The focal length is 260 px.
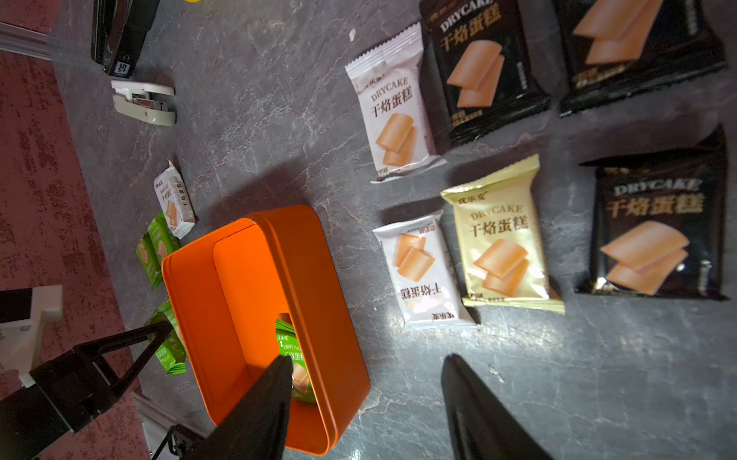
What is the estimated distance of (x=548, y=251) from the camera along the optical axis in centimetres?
15.6

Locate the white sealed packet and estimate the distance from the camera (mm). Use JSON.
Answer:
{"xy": [393, 107], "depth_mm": 172}

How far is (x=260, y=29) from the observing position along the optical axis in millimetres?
237

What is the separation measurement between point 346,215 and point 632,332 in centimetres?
19.4

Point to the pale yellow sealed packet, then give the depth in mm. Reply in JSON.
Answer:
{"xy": [503, 234], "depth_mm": 153}

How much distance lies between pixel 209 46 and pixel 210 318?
0.29 m

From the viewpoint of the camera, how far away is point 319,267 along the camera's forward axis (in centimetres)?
22.2

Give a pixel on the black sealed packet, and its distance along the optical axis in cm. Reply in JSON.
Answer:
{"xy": [654, 226], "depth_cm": 11.9}

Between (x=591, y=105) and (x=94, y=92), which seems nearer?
(x=591, y=105)

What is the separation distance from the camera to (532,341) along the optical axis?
16.9 cm

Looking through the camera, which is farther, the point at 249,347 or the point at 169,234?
the point at 169,234

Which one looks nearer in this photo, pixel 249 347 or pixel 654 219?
pixel 654 219

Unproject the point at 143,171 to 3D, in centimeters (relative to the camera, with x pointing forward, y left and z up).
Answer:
(39.8, 33.9, 7.9)

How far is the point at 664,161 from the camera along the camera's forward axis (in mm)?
112

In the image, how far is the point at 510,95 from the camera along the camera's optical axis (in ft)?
0.46

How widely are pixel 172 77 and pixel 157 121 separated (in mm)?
55

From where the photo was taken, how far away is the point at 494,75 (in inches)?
5.56

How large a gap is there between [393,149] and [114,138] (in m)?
0.51

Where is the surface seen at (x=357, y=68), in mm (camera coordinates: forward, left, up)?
(186, 4, 105)

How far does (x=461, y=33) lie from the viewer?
145 millimetres
